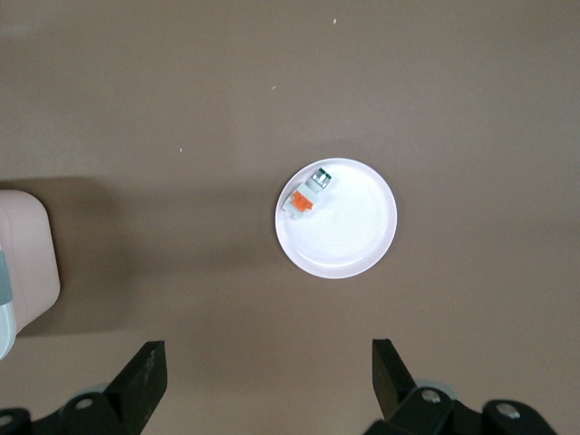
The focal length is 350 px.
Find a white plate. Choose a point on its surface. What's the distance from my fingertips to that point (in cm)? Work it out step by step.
Where the fingertips would meet: pixel (269, 346), depth: about 16.4 cm
White plate: pixel (341, 237), depth: about 55.2 cm
Ahead = object depth - fingertip depth = 55.2 - 16.4 = 38.8 cm
Right of the fingertips: about 8.8 cm
Down from the fingertips: about -3.0 cm
Total distance = sqrt(ahead^2 + right^2 + down^2) = sqrt(38.8^2 + 8.8^2 + (-3.0)^2) = 39.9 cm
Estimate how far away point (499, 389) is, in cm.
59.4
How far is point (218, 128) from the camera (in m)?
0.529
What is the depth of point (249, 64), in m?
0.515
